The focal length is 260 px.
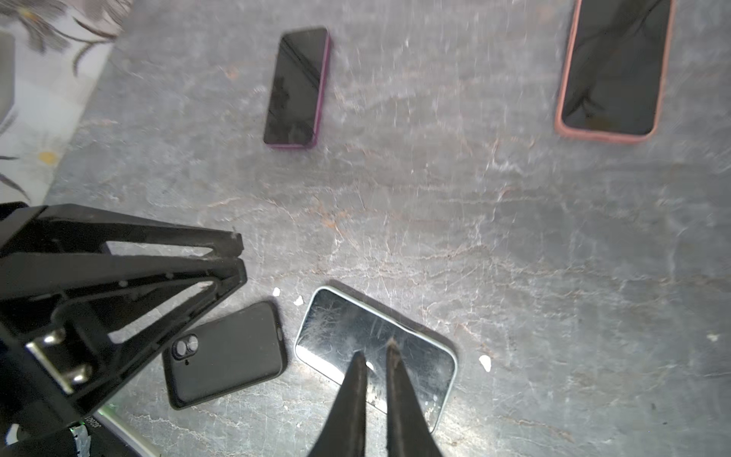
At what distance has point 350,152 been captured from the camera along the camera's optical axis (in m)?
0.295

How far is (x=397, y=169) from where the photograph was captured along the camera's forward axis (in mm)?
278

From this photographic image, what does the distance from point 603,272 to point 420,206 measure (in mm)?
161

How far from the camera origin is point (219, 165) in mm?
340

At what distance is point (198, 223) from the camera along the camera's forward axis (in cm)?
33.3

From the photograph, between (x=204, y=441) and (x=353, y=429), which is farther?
(x=204, y=441)

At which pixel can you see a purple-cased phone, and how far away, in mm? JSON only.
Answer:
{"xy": [296, 88], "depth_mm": 319}

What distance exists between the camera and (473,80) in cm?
27.2

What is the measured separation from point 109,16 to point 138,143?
26.8cm

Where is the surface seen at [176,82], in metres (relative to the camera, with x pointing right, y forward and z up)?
(-0.298, 0.388, 0.193)

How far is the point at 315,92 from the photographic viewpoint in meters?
0.311

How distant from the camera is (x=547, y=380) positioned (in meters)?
0.215

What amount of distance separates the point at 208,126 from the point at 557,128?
41.9cm

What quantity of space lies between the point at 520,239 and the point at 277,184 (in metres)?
0.268

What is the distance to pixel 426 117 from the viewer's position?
0.279 metres

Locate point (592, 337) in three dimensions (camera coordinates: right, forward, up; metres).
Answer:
(0.178, 0.212, -0.092)

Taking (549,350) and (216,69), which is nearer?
(549,350)

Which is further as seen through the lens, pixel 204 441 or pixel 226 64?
pixel 226 64
